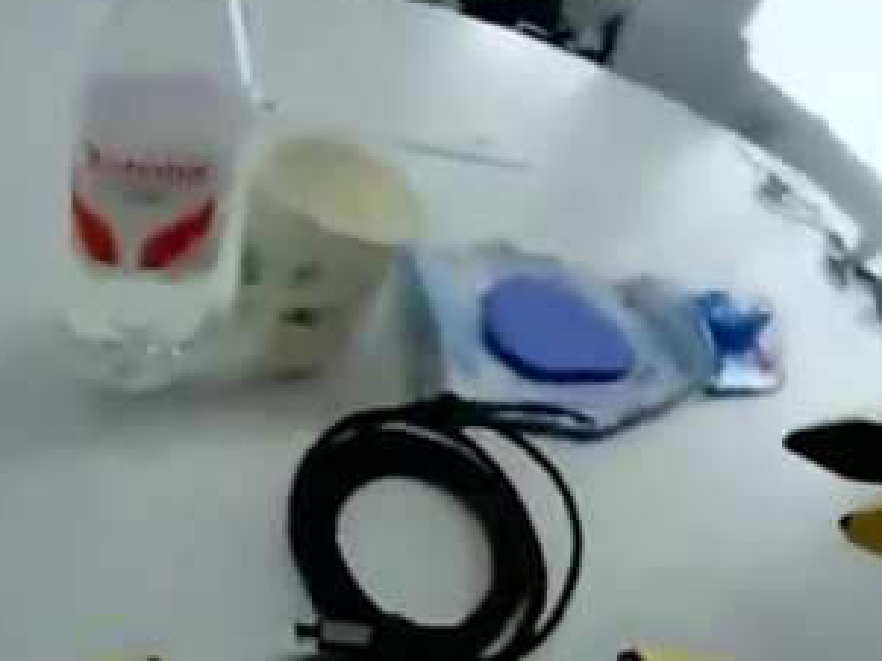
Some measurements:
(1) Please report the distance between the lens and the paper cup. I need it in cm. Just the number.
Solution: 20.7
(2) Measure the width of the paper cup from the image. I need it in cm. Just the number.
Solution: 5.5
(3) Compute the depth of the bottle in camera coordinates. I need it in cm. Just the number.
Solution: 15.1
(4) How long is the paper cup in actual size? I need it in cm. Just the number.
Solution: 9.6
